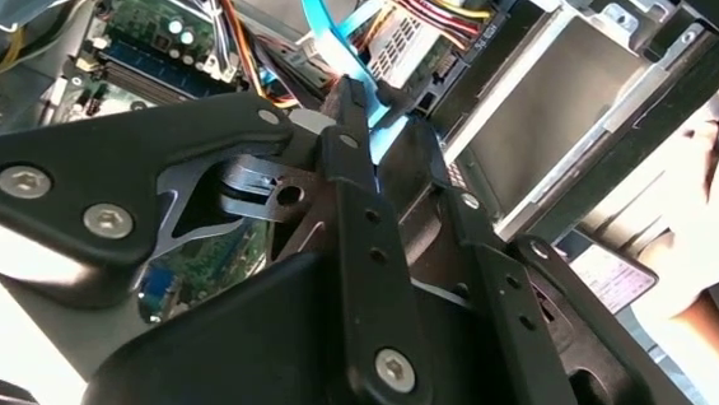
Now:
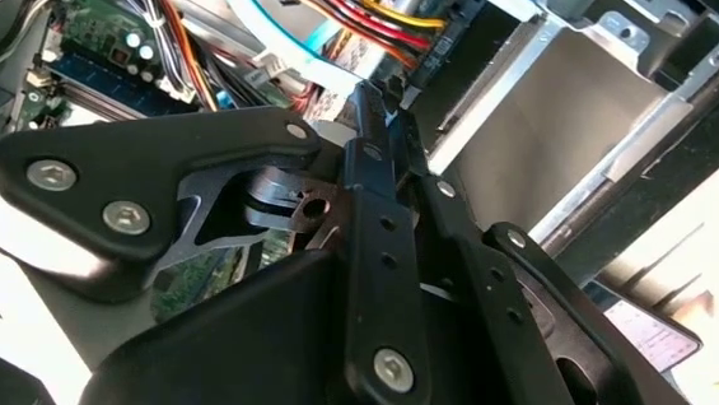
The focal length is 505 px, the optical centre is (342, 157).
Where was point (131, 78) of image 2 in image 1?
[173, 61]
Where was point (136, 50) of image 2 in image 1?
[178, 36]
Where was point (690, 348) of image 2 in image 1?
[648, 283]
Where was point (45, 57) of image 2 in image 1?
[96, 44]
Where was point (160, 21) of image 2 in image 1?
[219, 10]
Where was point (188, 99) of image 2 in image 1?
[228, 79]
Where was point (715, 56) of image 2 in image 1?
[686, 36]
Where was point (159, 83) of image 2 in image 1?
[200, 65]
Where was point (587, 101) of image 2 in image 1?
[580, 71]
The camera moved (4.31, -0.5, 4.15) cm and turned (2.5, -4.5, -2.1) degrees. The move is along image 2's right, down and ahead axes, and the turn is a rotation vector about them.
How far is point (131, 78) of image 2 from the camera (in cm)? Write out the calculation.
In image 1: (173, 61)
Lens distortion: small
Without the rotation = (173, 61) rotated by (-2.5, 4.5, 2.1) degrees = (220, 80)
Parallax in x = 220 - 131 = 89 px
Pixels from centre = 220 - 342 = -122 px
Depth = (focal length * move right - pixels from centre * move ahead) / parallax = (505 * 4.31 - (-122) * 4.15) / 89 = (2176.55 - (-506.3)) / 89 = 2682.85 / 89 = 30.1 cm
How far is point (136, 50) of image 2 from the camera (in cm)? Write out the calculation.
In image 1: (178, 36)
Lens distortion: small
Without the rotation = (178, 36) rotated by (-2.5, 4.5, 2.1) degrees = (226, 56)
Parallax in x = 226 - 136 = 90 px
Pixels from centre = 226 - 342 = -116 px
Depth = (focal length * move right - pixels from centre * move ahead) / parallax = (505 * 4.31 - (-116) * 4.15) / 90 = (2176.55 - (-481.4)) / 90 = 2657.95 / 90 = 29.5 cm
